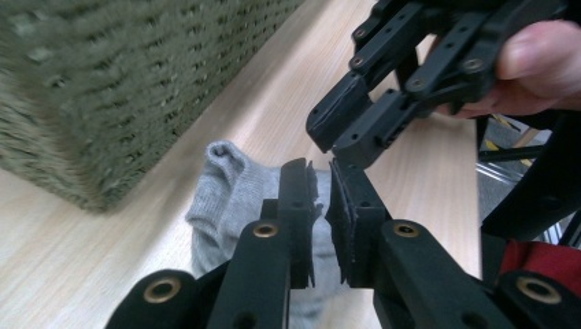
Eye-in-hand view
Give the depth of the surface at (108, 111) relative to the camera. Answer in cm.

11.6 centimetres, roughly.

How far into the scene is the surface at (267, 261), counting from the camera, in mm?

Maybe 57 millimetres.

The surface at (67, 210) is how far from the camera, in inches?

That's 5.6 inches.

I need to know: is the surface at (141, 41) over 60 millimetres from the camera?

yes

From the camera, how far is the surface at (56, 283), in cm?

It's roughly 12.5 centimetres from the lens.

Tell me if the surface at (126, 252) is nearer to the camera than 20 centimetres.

yes

